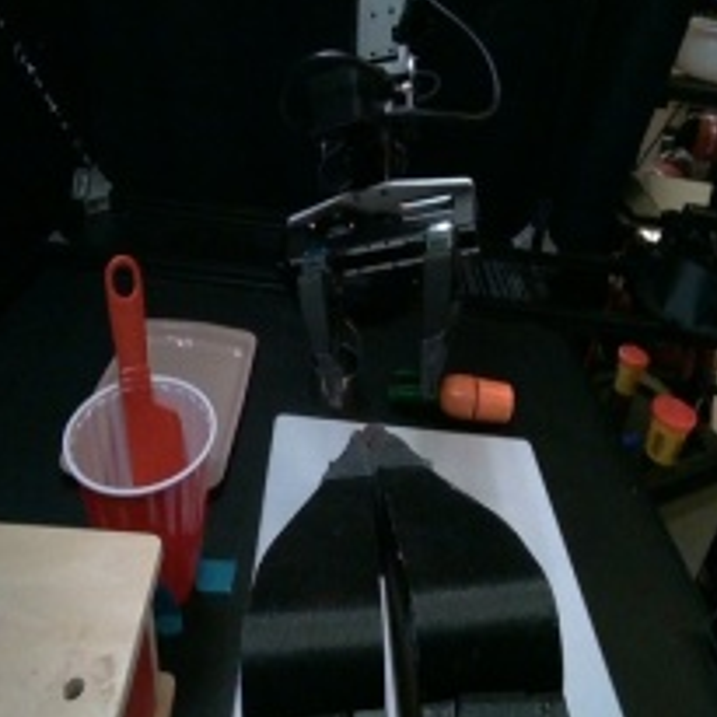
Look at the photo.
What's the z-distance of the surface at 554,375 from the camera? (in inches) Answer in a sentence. The range from the camera to the surface at 554,375 is 26.9 inches.
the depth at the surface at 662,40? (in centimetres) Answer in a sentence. The surface at 662,40 appears at a camera distance of 77.3 centimetres.
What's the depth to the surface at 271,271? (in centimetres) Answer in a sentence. In this image, the depth of the surface at 271,271 is roughly 78.2 centimetres.
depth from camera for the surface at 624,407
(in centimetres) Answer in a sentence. Along the camera's viewing axis, the surface at 624,407 is 97.2 centimetres out.
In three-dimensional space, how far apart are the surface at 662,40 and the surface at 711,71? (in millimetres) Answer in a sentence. The segment joining the surface at 662,40 and the surface at 711,71 has a length of 395 millimetres.
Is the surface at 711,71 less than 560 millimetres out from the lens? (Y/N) N
